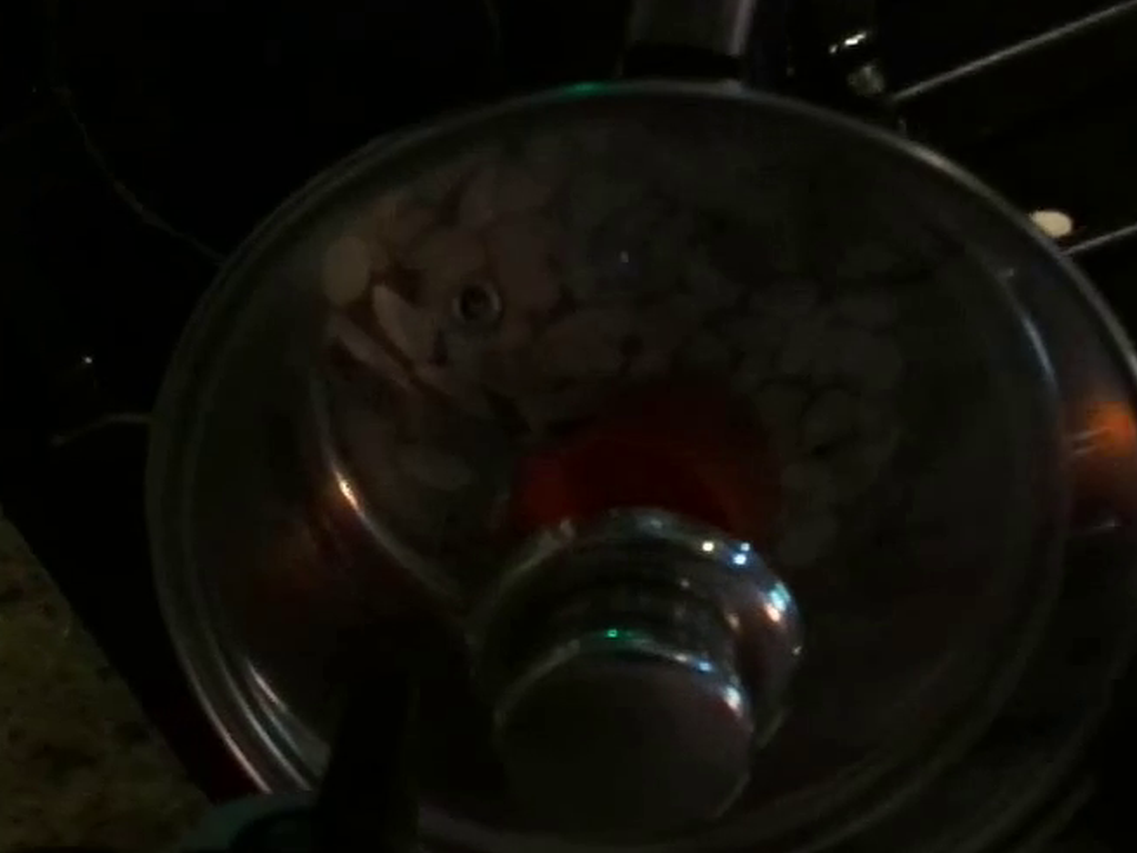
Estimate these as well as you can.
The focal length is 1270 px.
Is the shiny round knob wider than what fits between fingers that open to 4 cm?
1. No 2. Yes
2.
Tell me whether the shiny round knob needs to go down or up in the image to reach the lid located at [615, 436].
1. up 2. down
1.
